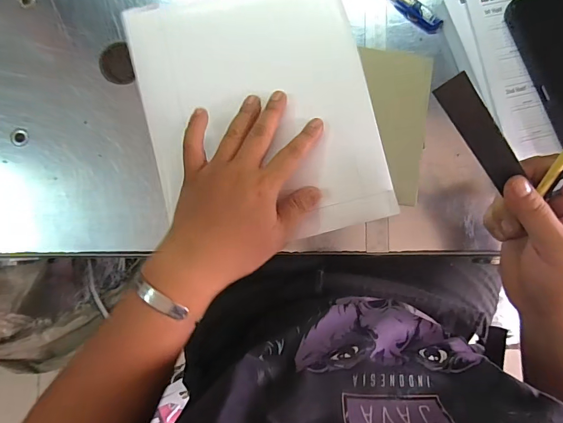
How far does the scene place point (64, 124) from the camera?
39.7 cm

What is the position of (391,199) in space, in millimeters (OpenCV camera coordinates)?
(112, -11, 370)

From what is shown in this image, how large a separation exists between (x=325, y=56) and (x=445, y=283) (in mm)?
327

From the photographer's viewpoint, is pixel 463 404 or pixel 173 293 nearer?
pixel 463 404

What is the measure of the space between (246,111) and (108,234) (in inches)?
6.97

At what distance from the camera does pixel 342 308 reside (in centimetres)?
33.2

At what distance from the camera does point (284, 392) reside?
0.256 metres

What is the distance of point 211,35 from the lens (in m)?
0.394

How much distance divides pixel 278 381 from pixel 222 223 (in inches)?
5.00

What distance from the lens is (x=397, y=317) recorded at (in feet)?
1.045

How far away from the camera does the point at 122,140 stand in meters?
0.393

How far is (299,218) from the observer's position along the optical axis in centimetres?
35.9

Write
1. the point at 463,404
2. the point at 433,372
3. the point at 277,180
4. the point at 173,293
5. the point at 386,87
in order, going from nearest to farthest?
the point at 463,404, the point at 433,372, the point at 173,293, the point at 277,180, the point at 386,87

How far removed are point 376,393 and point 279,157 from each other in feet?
0.684

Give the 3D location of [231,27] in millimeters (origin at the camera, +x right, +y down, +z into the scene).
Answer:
(-47, -184, 395)

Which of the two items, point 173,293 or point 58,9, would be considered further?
point 58,9

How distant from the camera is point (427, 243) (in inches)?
17.89

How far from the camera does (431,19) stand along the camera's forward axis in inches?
14.78

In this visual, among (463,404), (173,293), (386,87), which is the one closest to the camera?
(463,404)

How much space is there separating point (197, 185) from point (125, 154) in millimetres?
98

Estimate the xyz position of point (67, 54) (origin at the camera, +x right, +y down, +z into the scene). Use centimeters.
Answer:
(-20.1, -14.9, 39.7)

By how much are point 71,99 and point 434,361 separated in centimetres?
40.1

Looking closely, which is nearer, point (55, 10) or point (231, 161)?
point (231, 161)
